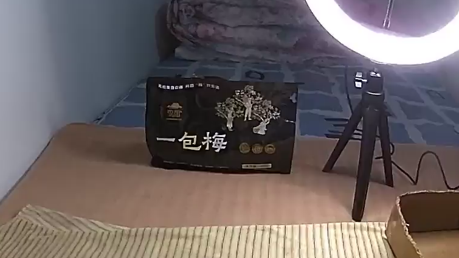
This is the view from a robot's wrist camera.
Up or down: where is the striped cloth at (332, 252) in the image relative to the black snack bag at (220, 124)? down
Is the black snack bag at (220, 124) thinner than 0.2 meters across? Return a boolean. true
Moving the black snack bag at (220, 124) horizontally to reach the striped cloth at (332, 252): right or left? right
